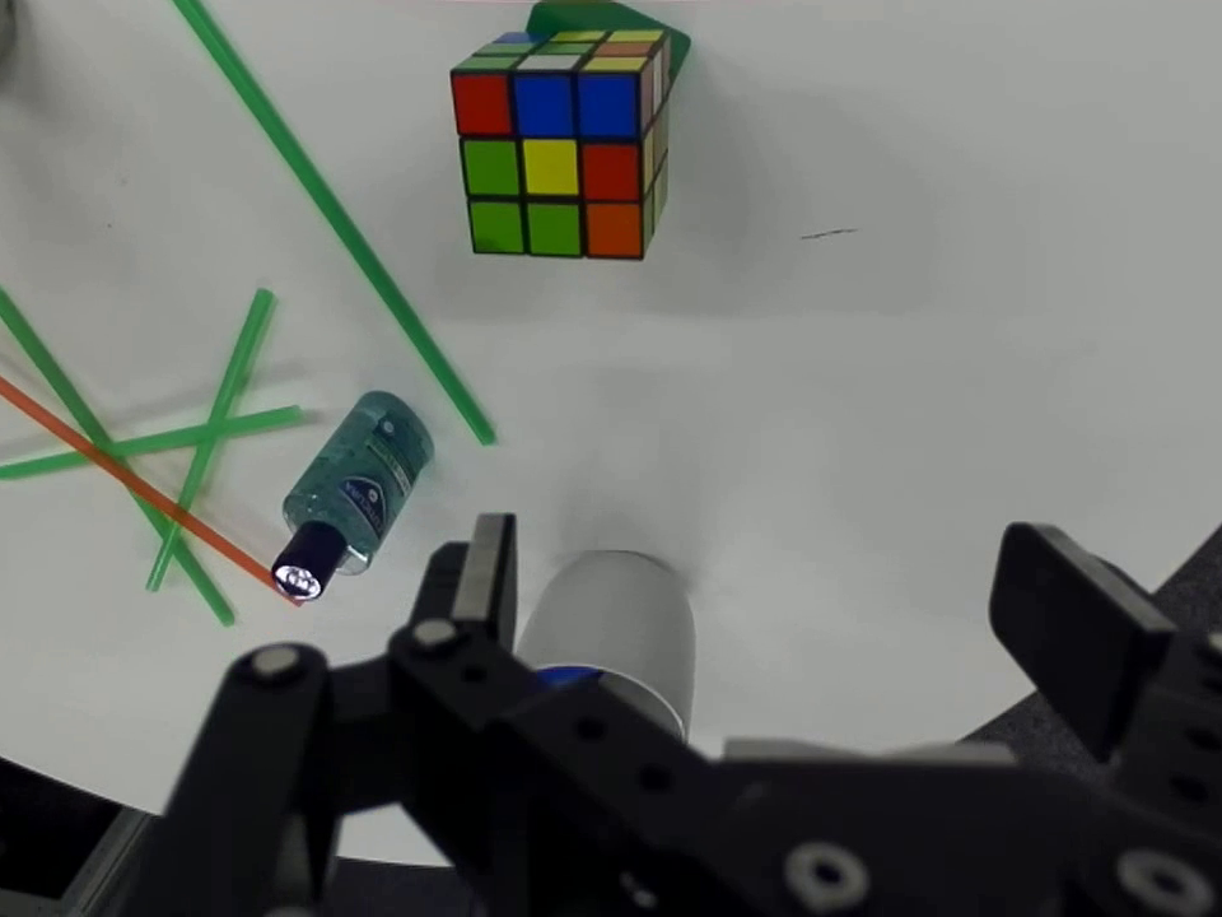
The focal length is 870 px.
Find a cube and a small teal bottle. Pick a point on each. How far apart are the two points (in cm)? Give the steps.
Cube: pixel (560, 158), depth: about 24.5 cm
Small teal bottle: pixel (358, 478), depth: about 40.3 cm
Offset in the image plane: about 13.3 cm
Depth offset = 40.3 - 24.5 = 15.8 cm
Straight-line distance = sqrt(offset in the image plane^2 + depth offset^2) = sqrt(13.3^2 + 15.8^2) = 20.7 cm
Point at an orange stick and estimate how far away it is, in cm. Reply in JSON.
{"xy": [80, 441], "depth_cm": 49.1}
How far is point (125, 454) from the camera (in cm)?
50.6
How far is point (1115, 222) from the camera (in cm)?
32.2
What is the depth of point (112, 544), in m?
0.56
